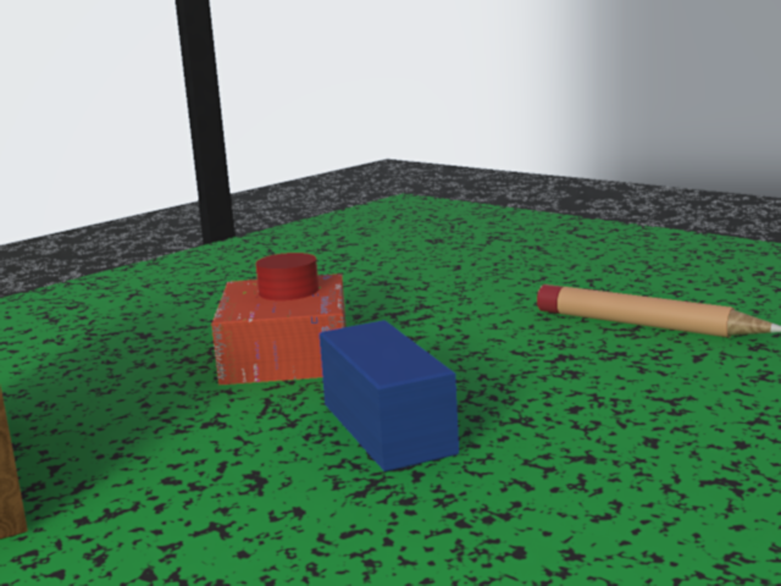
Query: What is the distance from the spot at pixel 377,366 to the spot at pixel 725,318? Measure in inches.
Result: approx. 7.6 in
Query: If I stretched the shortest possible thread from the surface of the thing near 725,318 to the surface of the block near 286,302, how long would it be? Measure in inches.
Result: approx. 4.0 in
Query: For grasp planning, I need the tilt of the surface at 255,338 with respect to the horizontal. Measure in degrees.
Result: approx. 90°
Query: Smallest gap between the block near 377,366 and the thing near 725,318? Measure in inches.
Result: approx. 4.9 in
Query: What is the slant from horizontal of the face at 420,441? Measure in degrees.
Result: approx. 90°
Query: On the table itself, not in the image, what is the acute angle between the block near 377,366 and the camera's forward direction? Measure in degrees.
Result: approx. 21°
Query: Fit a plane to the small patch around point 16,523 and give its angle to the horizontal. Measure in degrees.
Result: approx. 90°
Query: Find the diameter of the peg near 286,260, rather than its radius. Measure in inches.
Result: approx. 1.2 in
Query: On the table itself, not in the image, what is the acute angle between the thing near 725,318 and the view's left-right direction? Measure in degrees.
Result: approx. 35°
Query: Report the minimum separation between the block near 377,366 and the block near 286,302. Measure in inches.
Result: approx. 1.2 in
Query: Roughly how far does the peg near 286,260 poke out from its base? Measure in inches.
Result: approx. 0.6 in
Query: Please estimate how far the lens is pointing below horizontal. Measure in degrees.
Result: approx. 17°
